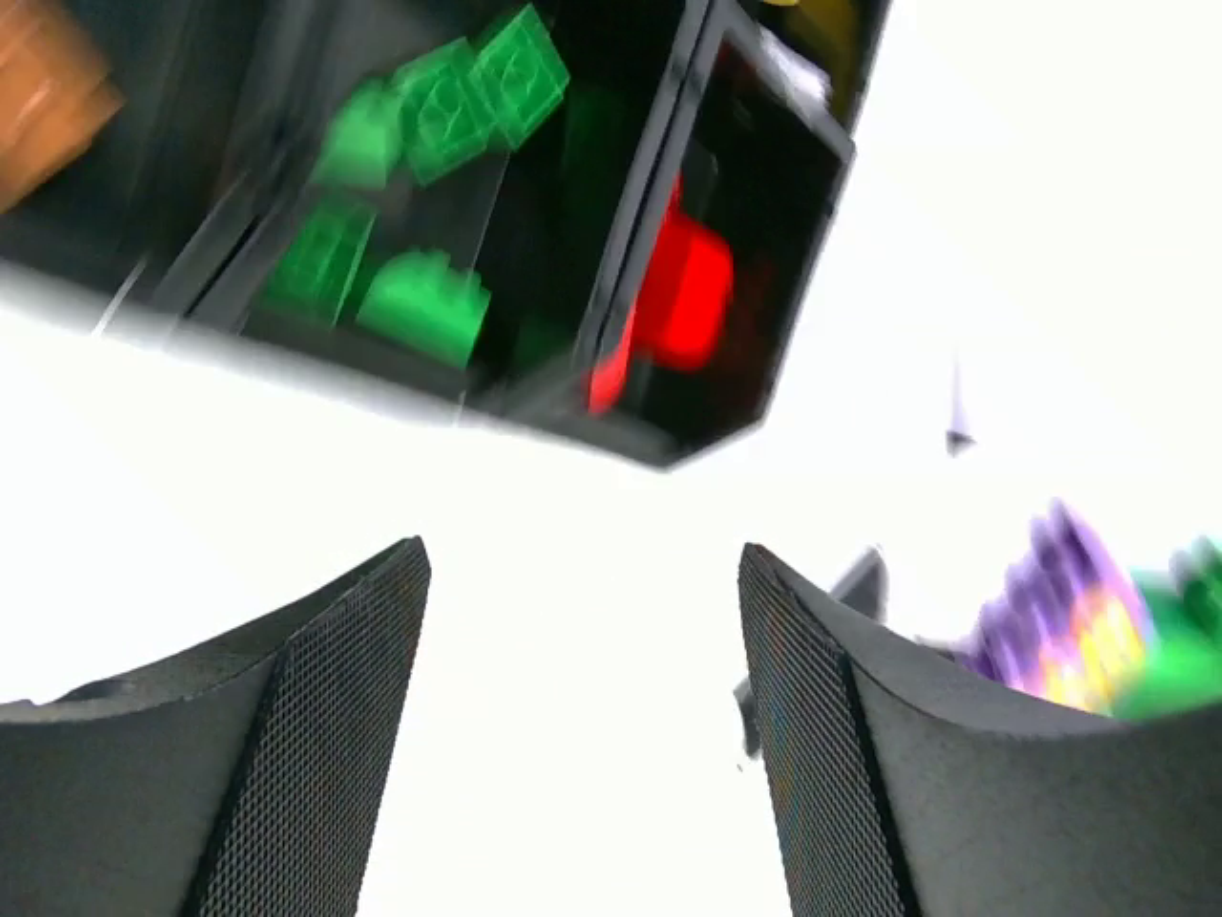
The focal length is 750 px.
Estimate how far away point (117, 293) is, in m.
0.199
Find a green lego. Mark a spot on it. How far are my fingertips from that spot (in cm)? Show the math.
Where the fingertips would meet: at (578, 552), depth: about 14.9 cm
Green lego: at (426, 306), depth: about 26.5 cm
Ahead = object depth - fingertip depth = 26.5 - 14.9 = 11.6 cm
Right of the fingertips: about -5.9 cm
Down from the fingertips: about -7.3 cm
Total distance = sqrt(ahead^2 + right^2 + down^2) = sqrt(11.6^2 + (-5.9)^2 + (-7.3)^2) = 14.9 cm
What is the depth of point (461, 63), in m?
0.263
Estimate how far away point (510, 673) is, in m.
0.385
